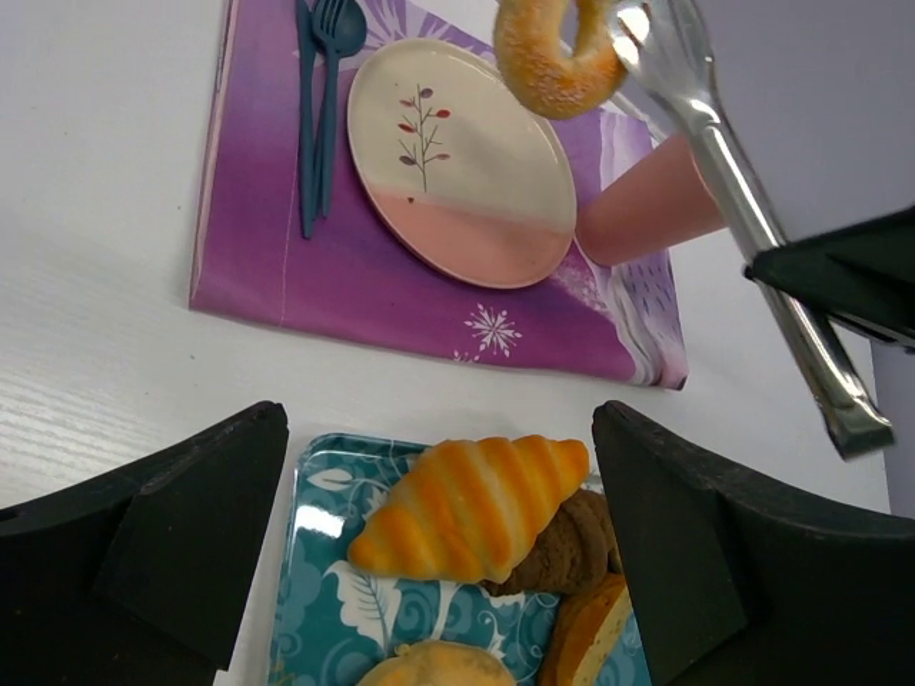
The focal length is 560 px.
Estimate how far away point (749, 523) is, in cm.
7.3
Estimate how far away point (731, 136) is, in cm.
28.8
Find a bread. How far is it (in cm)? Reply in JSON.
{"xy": [468, 513], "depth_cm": 28.8}
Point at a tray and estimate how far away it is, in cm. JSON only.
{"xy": [340, 620], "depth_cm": 29.5}
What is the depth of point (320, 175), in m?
0.354
